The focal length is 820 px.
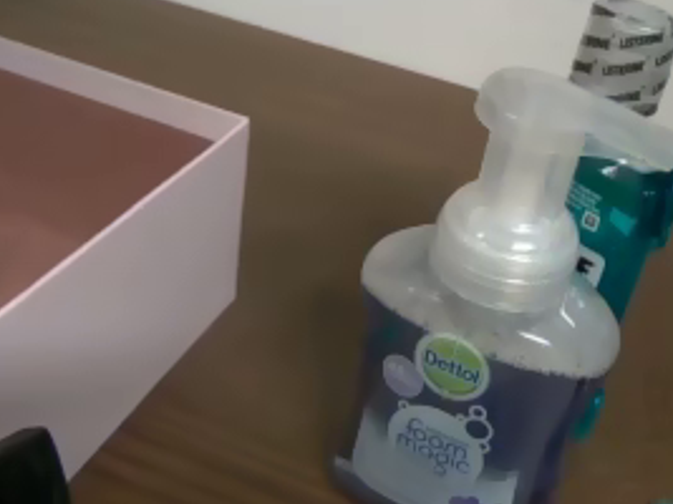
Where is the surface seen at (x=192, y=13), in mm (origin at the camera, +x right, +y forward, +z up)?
(-114, 672, 194)

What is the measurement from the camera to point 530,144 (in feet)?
0.70

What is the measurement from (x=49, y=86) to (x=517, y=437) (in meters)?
0.24

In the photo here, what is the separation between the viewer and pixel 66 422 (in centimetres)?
28.1

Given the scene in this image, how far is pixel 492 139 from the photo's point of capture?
0.732ft

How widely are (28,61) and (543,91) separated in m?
0.24

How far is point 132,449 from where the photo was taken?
0.31 metres

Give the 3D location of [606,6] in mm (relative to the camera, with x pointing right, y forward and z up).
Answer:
(88, 252, 80)

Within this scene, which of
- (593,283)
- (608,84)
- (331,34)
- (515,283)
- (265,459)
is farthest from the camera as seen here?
(331,34)

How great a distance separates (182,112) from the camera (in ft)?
1.12

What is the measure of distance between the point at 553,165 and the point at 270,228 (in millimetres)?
237

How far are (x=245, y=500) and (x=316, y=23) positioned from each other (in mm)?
444

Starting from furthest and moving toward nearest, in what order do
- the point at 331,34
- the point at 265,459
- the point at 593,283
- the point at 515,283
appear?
the point at 331,34 → the point at 265,459 → the point at 593,283 → the point at 515,283

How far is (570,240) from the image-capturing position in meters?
0.23

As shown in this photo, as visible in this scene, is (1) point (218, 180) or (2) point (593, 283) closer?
(2) point (593, 283)

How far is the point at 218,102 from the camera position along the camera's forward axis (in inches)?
21.55

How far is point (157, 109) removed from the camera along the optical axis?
0.35 meters

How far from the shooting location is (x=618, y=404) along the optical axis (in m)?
0.36

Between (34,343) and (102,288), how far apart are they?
1.19 inches

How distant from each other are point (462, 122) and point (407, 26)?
0.334 feet

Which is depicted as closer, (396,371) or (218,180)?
(396,371)

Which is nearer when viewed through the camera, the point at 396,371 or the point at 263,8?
the point at 396,371

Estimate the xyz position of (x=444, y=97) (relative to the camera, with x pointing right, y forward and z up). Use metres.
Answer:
(0.083, 0.611, 0.118)
